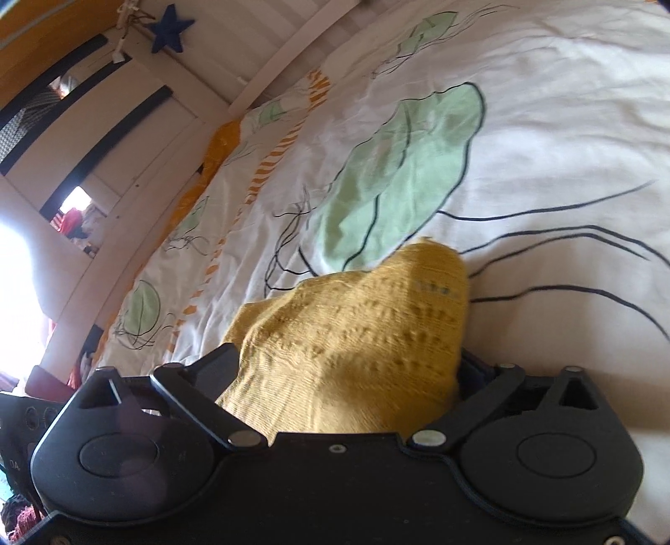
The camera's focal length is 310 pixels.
range to pixel (351, 323): 12.7 centimeters
distance between pixel (351, 323) and pixel (134, 146): 118.5 centimeters
pixel (123, 227) z-depth: 84.1 centimeters
camera depth of pixel (411, 402): 9.7 centimeters
